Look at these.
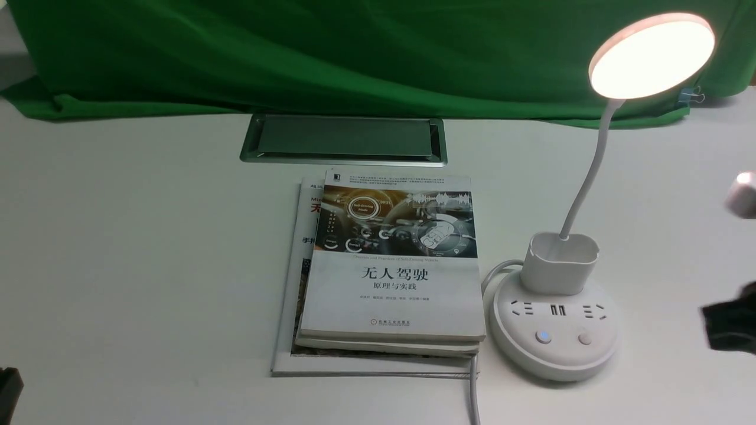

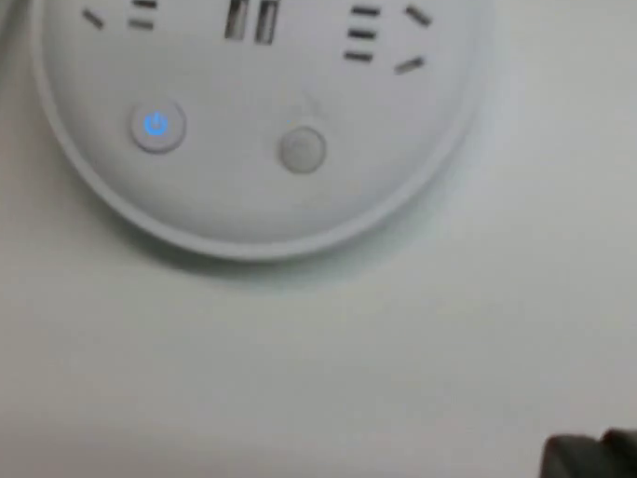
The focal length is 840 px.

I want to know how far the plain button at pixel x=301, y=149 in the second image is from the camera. 9.4 in
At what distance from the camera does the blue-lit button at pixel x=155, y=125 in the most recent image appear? 9.5 in
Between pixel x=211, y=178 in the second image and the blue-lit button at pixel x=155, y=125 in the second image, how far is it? 0.9 in
